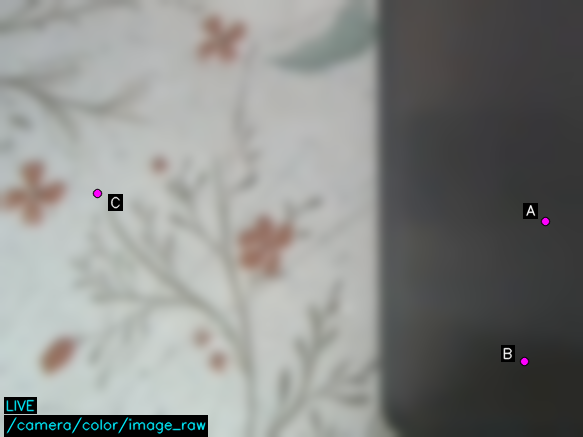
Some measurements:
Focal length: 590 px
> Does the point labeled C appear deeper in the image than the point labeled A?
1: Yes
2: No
1
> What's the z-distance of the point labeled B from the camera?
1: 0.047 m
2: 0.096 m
2
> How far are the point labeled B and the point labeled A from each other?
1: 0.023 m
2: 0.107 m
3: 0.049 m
1
